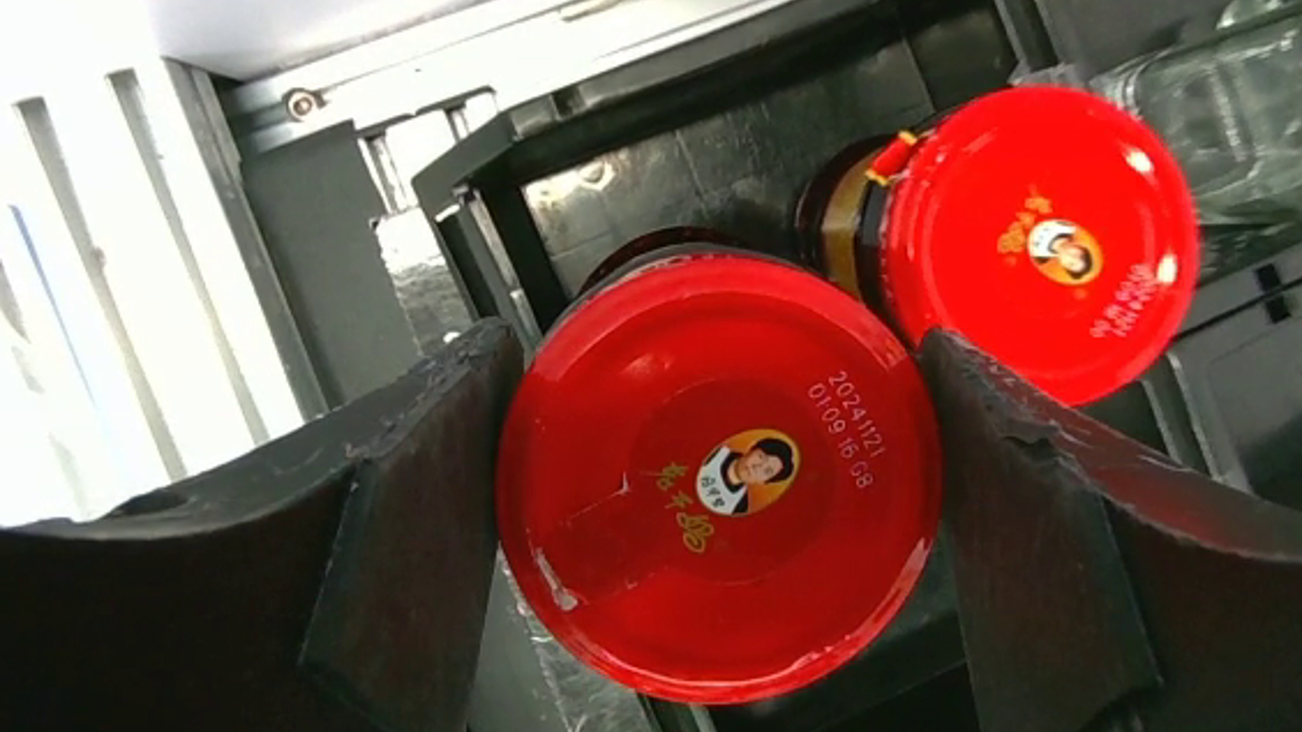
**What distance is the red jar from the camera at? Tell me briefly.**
Depth: 4.9 in.

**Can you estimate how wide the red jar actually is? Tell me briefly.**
About 2.4 in.

